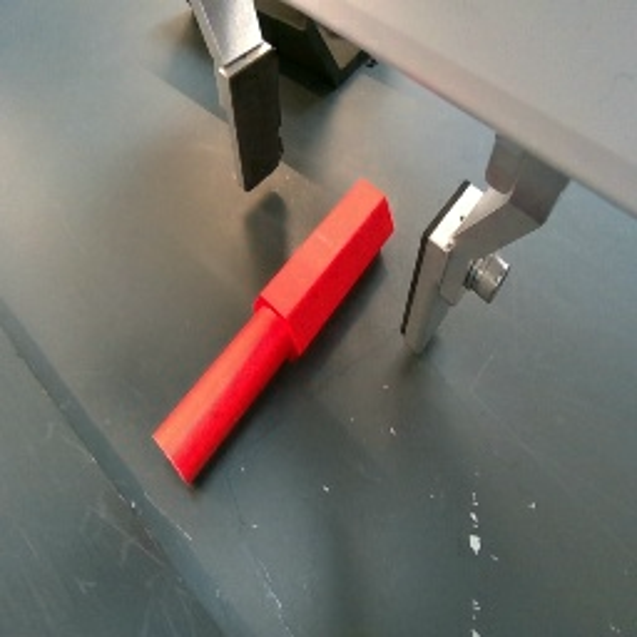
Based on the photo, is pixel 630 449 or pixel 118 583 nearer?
pixel 118 583

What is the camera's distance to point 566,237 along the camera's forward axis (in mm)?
160

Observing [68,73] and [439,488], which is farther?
[68,73]

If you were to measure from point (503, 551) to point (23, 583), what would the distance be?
11.9 centimetres

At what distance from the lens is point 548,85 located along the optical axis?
0.057m

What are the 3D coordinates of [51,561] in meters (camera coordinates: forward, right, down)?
(0.089, -0.060, 0.042)

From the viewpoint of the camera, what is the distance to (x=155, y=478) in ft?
0.392

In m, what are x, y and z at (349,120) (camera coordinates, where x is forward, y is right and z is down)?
(0.198, 0.019, -0.076)

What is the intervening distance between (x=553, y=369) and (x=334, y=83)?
150 millimetres

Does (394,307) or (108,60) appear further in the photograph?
(108,60)

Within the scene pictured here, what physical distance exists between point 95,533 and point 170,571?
0.066 ft

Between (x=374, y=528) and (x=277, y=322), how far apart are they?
0.055 m

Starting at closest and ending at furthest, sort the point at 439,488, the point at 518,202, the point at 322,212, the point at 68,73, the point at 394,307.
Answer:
the point at 518,202
the point at 439,488
the point at 394,307
the point at 322,212
the point at 68,73

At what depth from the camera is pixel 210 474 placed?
4.71 inches

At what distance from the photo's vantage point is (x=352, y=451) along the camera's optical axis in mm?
122

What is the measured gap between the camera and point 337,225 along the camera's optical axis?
138 millimetres

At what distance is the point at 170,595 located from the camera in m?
0.095

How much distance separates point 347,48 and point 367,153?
6.1cm

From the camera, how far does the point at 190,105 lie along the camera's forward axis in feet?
0.677

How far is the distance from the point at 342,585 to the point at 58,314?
0.127 meters

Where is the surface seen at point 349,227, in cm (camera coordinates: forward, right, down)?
(13.7, 1.3, -2.4)

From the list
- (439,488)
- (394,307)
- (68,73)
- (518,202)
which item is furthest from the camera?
(68,73)

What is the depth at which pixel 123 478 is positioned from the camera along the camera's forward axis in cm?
11.9
